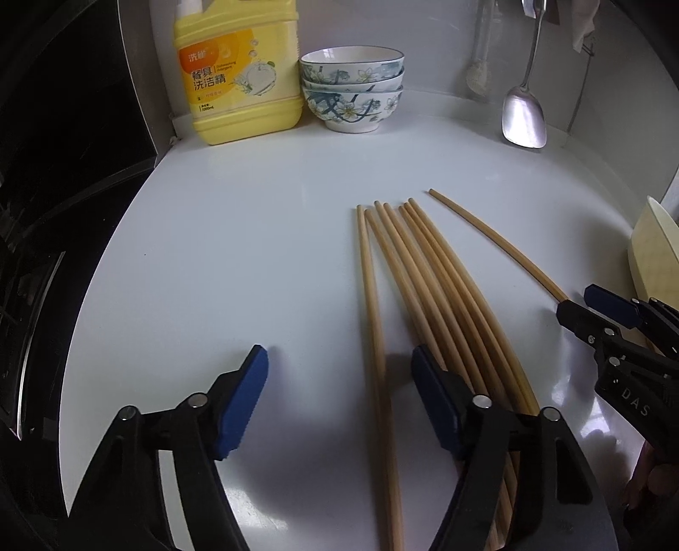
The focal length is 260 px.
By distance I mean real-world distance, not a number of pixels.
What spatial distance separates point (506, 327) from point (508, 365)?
26mm

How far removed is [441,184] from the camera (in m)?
0.211

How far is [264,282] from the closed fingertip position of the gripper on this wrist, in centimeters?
6.0

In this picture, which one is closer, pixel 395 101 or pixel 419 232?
pixel 419 232

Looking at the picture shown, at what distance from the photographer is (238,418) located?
75 mm

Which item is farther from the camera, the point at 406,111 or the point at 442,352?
the point at 406,111

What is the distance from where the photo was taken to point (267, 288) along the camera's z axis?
0.148 m

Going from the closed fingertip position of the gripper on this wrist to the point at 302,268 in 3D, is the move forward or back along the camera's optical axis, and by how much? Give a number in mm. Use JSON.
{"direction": "forward", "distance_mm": 26}

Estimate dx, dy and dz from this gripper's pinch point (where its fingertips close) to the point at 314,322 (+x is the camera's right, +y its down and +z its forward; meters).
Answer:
(-0.013, -0.014, 0.005)

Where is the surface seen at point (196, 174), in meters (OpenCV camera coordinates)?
(-0.153, -0.117, 0.230)

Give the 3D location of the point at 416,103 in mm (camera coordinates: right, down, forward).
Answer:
(116, -272, 312)

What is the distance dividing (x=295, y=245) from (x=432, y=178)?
0.474 ft

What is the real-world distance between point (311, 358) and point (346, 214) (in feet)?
0.351

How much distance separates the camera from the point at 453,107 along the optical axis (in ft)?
1.029

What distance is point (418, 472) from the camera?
91 millimetres

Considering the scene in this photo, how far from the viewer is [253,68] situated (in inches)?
7.65

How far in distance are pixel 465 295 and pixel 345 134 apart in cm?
23.3

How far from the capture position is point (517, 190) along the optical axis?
0.217m

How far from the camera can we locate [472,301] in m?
0.138

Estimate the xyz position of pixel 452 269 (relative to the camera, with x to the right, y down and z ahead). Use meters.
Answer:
(0.070, -0.009, 0.151)

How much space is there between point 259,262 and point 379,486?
14.3 centimetres

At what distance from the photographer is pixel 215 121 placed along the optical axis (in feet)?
0.773

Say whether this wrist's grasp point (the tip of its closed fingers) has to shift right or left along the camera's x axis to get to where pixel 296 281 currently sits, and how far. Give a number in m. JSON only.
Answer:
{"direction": "left", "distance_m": 0.025}

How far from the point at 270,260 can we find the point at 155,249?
10.6 centimetres

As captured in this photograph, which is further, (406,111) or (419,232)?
(406,111)

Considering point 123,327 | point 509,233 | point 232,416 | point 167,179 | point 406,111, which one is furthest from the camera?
point 406,111

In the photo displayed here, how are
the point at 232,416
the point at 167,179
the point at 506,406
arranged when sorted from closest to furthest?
the point at 232,416 < the point at 506,406 < the point at 167,179
